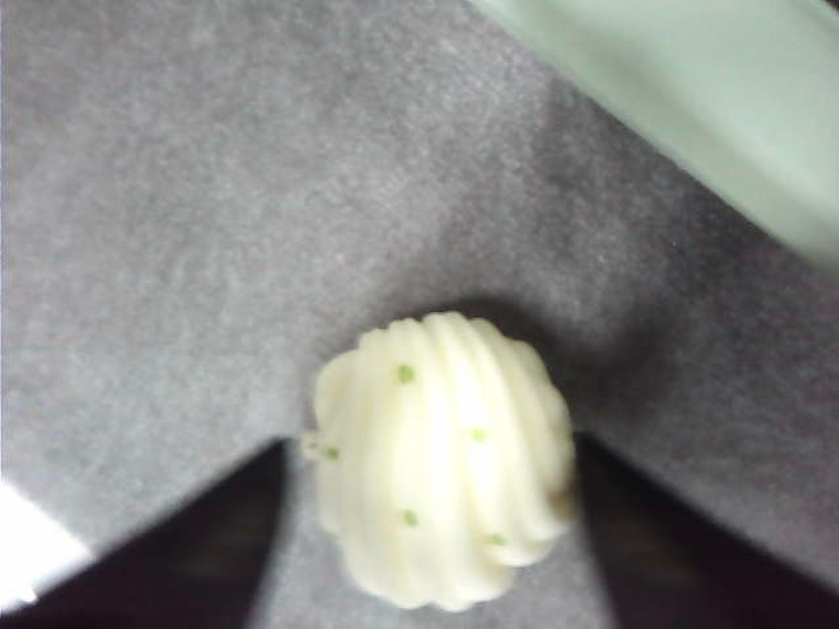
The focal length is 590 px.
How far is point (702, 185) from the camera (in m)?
0.121
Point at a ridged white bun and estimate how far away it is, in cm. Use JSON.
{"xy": [441, 448], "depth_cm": 10.1}
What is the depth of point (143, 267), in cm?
13.3
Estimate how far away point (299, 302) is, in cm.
13.1
